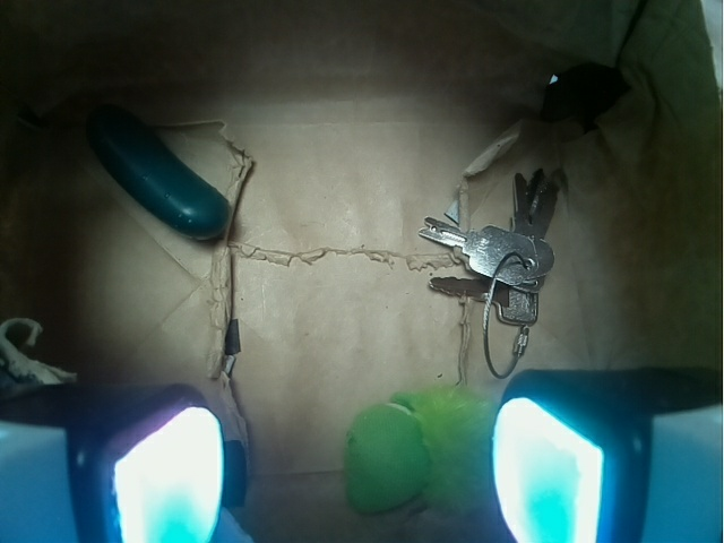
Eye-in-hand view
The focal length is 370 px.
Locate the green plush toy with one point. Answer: (395, 454)
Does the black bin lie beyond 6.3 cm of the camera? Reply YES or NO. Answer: I can't tell, because I don't see any black bin.
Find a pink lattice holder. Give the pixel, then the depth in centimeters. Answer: No pink lattice holder in view, so I can't say.
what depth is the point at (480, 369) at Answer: 16.1 cm
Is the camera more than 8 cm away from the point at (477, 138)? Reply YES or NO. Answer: YES
